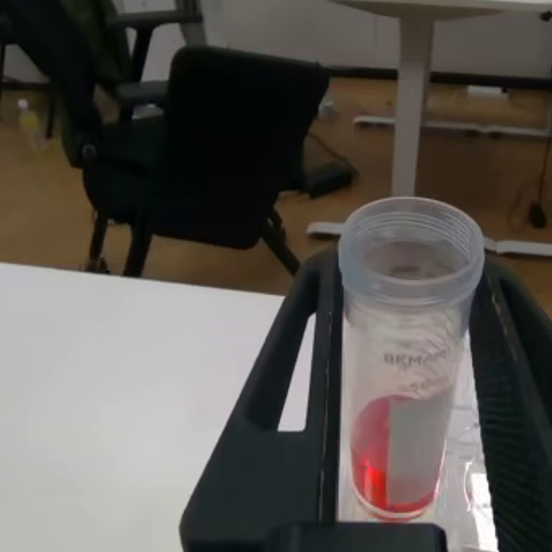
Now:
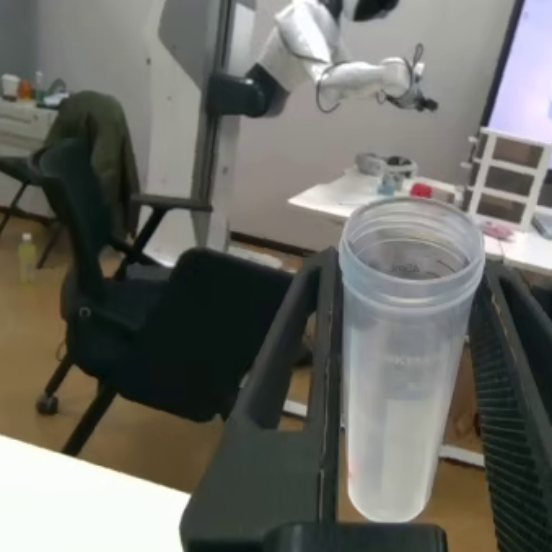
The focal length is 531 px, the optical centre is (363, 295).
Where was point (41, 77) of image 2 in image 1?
out of view
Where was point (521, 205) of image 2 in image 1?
out of view
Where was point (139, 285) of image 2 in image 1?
[147, 124]
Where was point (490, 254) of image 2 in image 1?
[536, 5]
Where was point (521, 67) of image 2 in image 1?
out of view
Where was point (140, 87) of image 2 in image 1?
out of view
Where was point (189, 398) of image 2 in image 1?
[226, 226]
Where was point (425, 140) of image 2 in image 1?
out of view
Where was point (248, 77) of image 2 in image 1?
out of view
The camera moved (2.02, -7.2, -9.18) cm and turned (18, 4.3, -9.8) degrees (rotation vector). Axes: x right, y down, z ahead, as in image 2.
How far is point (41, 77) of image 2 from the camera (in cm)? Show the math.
Match in image 1: out of view, so can't triangulate
Estimated depth: about 311.5 cm
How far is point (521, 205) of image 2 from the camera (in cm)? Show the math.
Match in image 1: out of view, so can't triangulate
Estimated depth: about 171.8 cm
